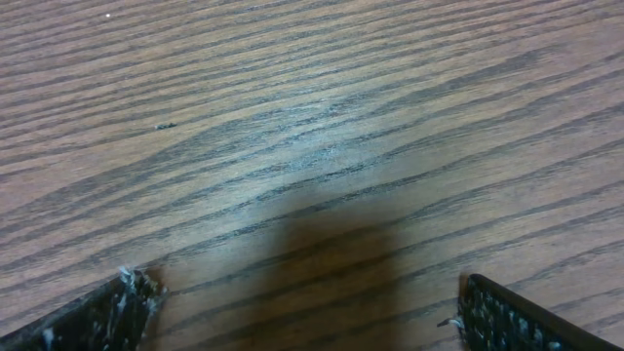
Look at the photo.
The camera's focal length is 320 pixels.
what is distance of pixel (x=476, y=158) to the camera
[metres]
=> 0.103m or so.
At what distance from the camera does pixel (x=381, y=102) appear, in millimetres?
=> Approximately 107mm.
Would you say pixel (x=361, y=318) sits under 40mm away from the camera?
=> No
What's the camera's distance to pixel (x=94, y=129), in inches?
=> Depth: 4.3in.
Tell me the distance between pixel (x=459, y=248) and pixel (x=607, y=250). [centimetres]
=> That's roughly 4.6cm.
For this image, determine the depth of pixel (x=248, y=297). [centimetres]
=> Approximately 10.0cm.
